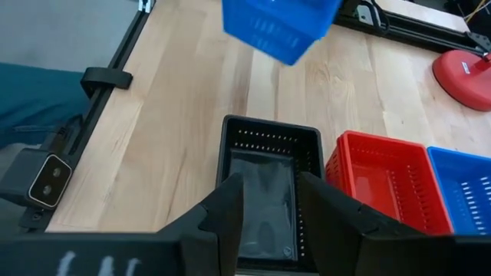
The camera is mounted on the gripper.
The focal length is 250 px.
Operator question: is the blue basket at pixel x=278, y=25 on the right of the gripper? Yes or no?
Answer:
yes
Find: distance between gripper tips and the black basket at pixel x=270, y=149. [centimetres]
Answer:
20.9 centimeters
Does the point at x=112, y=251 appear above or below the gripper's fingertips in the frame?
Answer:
below
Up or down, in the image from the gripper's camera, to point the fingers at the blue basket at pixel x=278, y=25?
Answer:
up
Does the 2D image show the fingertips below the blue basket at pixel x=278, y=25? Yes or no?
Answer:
yes
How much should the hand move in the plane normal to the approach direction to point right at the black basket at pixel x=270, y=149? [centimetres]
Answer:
right 1.9 centimeters; down 6.9 centimeters
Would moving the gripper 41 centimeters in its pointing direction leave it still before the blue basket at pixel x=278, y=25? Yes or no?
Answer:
no
